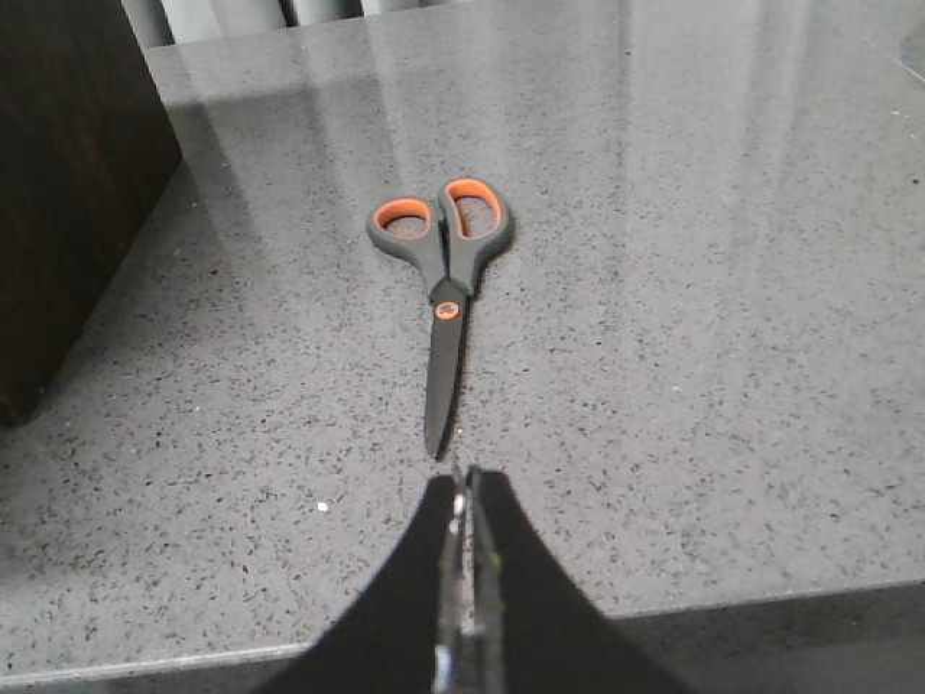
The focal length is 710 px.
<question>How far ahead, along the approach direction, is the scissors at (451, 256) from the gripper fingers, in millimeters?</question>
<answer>249 millimeters ahead.</answer>
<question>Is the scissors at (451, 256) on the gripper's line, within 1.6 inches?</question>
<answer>yes</answer>
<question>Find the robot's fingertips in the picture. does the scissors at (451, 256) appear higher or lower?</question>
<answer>The scissors at (451, 256) is higher in the picture.</answer>
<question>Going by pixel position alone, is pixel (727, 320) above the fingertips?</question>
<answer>Yes.</answer>
